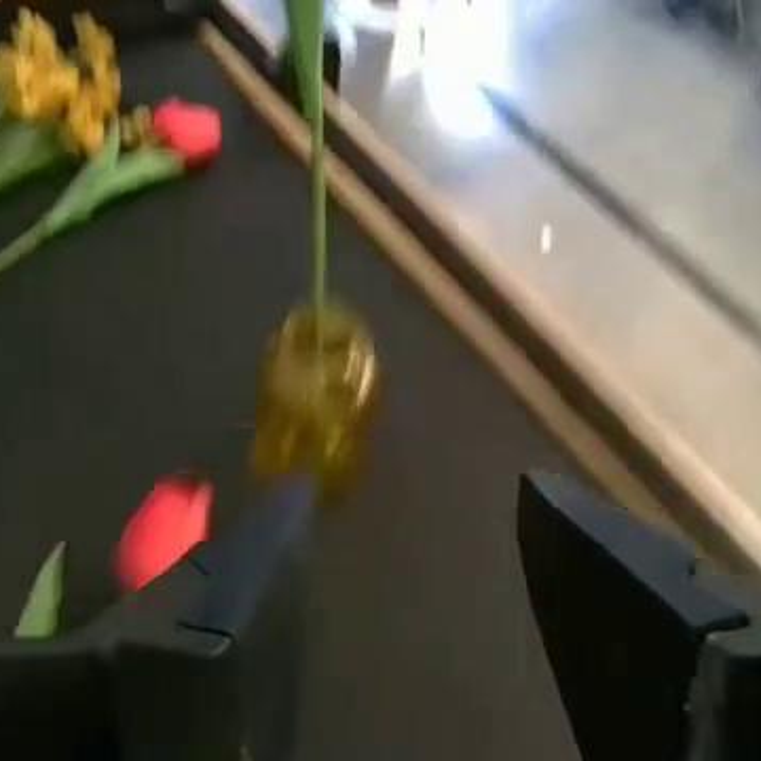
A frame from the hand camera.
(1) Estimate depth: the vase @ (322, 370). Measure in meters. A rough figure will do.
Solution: about 0.30 m
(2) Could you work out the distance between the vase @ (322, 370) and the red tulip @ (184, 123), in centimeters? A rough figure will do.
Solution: about 29 cm
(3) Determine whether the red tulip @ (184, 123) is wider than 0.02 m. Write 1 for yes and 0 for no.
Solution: 1
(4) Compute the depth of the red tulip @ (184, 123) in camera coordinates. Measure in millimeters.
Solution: about 495 mm
